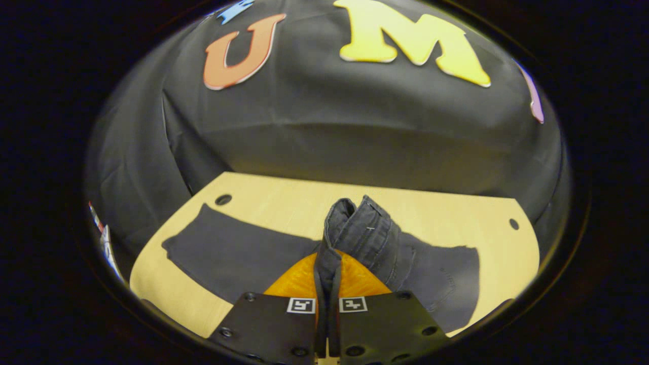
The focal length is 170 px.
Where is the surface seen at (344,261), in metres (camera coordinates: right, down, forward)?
(0.015, 0.068, 0.117)

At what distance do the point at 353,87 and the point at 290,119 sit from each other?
0.169m

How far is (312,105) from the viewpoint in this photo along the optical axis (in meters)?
0.321

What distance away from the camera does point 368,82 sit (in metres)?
0.264

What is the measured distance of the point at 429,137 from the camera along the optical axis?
11.76 inches

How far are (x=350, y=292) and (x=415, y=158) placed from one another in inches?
14.42

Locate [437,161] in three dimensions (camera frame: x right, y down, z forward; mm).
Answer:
(276, -70, 331)

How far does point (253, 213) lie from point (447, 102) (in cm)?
53.4

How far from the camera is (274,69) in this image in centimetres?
27.2

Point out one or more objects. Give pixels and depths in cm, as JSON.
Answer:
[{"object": "dark jeans", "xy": [228, 253], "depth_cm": 23.5}, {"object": "wooden table", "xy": [284, 205], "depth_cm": 37.6}]

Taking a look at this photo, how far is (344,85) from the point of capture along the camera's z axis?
11.02 inches

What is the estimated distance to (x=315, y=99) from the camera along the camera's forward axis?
31.2 cm

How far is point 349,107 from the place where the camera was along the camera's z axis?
0.309 meters

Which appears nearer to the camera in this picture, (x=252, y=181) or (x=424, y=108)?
(x=424, y=108)

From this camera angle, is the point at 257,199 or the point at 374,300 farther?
the point at 257,199

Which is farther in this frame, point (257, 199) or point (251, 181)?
point (251, 181)

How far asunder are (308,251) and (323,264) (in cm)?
14.2

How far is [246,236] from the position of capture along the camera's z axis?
0.902 feet
